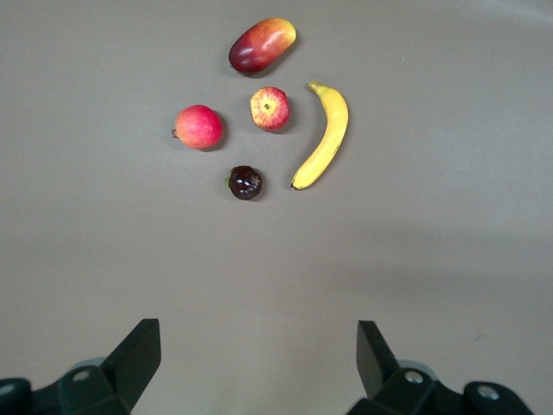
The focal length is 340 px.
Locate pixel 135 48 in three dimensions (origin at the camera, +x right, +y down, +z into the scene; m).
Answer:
(-0.267, -0.301, 0.616)

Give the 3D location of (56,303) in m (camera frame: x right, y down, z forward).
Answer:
(-0.458, 0.189, 0.682)

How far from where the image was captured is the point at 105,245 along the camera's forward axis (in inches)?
26.02

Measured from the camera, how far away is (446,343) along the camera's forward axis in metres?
0.627

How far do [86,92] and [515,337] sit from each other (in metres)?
0.926

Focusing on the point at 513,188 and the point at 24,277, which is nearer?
the point at 513,188

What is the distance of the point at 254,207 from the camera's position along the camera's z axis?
63.0 cm

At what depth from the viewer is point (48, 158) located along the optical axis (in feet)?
2.133

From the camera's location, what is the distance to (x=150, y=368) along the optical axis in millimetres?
141

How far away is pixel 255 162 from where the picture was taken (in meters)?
0.622

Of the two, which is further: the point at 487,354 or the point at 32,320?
the point at 32,320

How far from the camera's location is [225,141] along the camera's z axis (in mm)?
622

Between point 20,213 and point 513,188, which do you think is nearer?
point 513,188

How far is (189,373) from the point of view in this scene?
0.676 m

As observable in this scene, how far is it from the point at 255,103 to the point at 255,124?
3.6cm

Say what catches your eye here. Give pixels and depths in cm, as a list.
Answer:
- apple (270, 108): 54.9 cm
- banana (333, 133): 57.0 cm
- mango (262, 44): 54.7 cm
- dark fruit (245, 182): 57.7 cm
- red fruit (198, 126): 55.6 cm

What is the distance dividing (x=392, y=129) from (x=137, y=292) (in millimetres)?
580

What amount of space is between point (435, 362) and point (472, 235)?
0.825 feet
